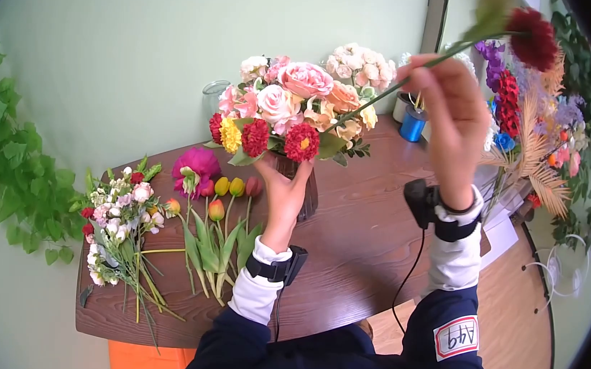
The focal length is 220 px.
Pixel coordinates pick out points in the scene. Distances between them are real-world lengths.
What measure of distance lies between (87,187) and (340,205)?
2.444 feet

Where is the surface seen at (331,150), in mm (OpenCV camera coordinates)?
(45, -43, 274)

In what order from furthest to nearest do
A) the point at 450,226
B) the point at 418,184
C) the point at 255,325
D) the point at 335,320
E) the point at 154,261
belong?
the point at 154,261 > the point at 335,320 > the point at 255,325 > the point at 418,184 > the point at 450,226

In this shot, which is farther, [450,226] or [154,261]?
[154,261]

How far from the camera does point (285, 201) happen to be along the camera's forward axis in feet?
1.013

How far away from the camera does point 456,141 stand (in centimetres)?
13.4

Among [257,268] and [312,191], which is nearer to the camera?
[257,268]

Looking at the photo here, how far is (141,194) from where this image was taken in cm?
40.0

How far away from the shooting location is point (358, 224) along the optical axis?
0.491 meters

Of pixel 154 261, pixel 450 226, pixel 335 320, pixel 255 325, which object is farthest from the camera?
pixel 154 261

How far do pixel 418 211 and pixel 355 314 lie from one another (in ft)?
0.846

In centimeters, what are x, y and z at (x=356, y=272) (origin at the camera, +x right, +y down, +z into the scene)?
(12.9, 18.2, 42.5)

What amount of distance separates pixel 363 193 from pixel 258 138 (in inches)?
15.44

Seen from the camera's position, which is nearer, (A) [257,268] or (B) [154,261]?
(A) [257,268]

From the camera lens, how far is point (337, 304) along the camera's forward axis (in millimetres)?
384

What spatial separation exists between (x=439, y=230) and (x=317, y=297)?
0.278 metres

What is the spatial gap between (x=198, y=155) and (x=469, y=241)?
22.89 inches

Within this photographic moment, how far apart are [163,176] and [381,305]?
26.85 inches

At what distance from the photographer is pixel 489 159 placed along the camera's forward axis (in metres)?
0.599

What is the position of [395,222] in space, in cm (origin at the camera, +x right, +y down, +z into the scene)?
(24.1, 9.1, 48.6)

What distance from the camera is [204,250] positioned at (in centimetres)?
42.9

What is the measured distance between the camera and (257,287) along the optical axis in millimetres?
299

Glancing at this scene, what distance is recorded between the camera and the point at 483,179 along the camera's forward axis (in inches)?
30.17
